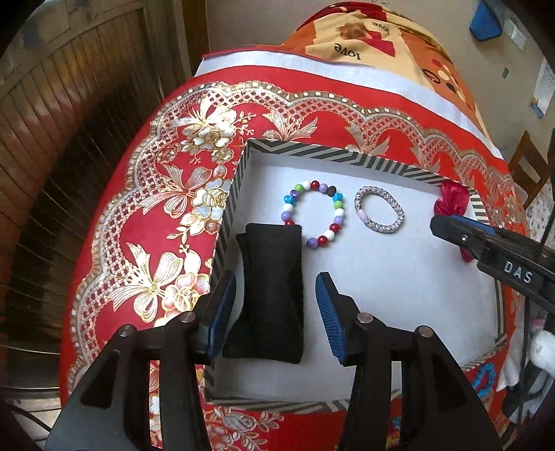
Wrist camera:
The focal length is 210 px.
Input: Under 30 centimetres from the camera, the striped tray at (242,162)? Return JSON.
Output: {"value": true}
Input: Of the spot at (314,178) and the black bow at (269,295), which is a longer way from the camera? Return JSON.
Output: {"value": "spot at (314,178)"}
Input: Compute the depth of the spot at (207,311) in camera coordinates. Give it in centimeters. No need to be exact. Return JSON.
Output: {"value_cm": 8}
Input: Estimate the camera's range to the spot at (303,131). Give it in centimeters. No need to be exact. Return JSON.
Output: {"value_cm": 25}
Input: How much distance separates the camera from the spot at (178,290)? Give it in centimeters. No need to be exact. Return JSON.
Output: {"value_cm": 16}
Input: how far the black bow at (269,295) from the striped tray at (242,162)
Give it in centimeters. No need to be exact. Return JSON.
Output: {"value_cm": 12}
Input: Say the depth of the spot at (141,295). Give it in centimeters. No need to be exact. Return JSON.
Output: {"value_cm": 16}
